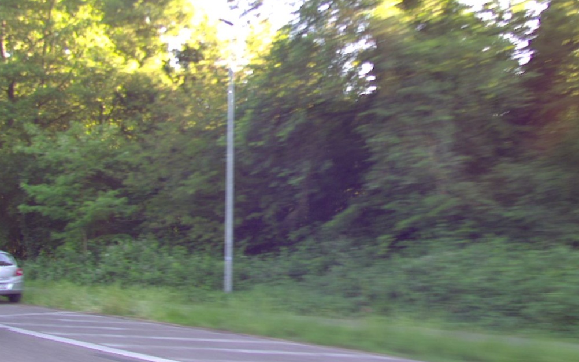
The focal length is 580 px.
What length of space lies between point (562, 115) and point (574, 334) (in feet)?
54.0

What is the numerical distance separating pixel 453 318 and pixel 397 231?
610cm

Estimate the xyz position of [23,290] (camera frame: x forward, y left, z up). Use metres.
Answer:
(8.81, 4.11, -1.64)

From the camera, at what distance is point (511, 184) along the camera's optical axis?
1780cm

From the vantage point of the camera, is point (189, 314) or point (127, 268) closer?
point (189, 314)

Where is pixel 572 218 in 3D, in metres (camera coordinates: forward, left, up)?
(16.75, -8.26, -1.09)

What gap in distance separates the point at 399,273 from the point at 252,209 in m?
10.5

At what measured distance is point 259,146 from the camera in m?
17.9

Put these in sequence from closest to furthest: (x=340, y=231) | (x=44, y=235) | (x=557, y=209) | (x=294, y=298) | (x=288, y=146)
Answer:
(x=294, y=298) → (x=557, y=209) → (x=340, y=231) → (x=288, y=146) → (x=44, y=235)

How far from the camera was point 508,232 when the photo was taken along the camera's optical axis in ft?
55.4

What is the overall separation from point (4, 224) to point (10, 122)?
5.40 metres

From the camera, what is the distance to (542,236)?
16.2m

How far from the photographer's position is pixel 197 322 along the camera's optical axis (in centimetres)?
1193

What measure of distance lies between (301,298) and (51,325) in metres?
6.28

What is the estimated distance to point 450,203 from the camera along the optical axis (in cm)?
1666

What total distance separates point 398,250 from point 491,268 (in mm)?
4669

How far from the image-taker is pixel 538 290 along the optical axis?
41.3 ft

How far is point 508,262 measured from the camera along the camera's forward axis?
13341mm

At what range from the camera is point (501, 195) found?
18.4 metres

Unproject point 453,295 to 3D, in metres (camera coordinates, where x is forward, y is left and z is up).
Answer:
(13.01, -3.78, -2.55)

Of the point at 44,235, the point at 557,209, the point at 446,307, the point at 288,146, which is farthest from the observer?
the point at 44,235

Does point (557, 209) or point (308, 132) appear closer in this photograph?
point (557, 209)
